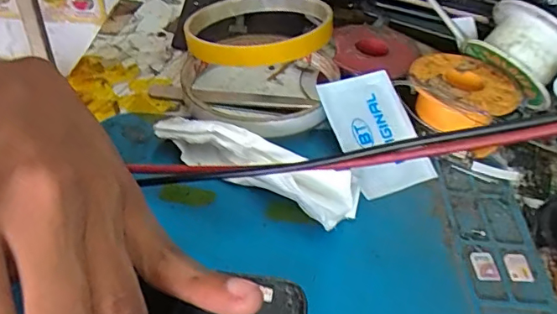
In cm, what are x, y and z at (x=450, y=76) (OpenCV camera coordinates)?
(8.8, -4.1, 25.9)

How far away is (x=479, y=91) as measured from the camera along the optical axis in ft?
0.820

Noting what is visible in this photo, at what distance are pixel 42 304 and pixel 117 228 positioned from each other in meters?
0.032

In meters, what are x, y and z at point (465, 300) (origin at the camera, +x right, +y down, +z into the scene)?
(0.070, 0.054, 0.190)

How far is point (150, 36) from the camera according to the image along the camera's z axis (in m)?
0.314

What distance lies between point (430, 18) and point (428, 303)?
0.181m

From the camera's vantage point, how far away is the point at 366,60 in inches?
10.33

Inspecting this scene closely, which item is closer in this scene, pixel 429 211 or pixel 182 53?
pixel 429 211

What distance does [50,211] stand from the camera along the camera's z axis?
13.5cm

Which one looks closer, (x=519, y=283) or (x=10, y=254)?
(x=10, y=254)

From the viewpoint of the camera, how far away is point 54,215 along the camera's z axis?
0.445 ft

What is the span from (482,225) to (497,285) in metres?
0.030

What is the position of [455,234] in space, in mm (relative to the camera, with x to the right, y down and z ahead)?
(75, 33, 213)

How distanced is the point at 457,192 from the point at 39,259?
17.7 cm

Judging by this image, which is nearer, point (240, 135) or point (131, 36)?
point (240, 135)

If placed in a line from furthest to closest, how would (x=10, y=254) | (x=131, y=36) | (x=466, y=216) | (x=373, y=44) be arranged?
(x=131, y=36) → (x=373, y=44) → (x=466, y=216) → (x=10, y=254)

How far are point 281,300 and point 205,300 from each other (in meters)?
0.037

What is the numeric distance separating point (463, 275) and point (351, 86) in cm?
10.3

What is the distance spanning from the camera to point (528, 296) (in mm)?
192

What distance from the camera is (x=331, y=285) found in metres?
0.189

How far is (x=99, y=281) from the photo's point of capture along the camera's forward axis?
0.137 meters

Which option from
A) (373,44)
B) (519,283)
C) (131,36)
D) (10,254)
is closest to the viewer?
(10,254)

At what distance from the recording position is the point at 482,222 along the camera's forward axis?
218 mm
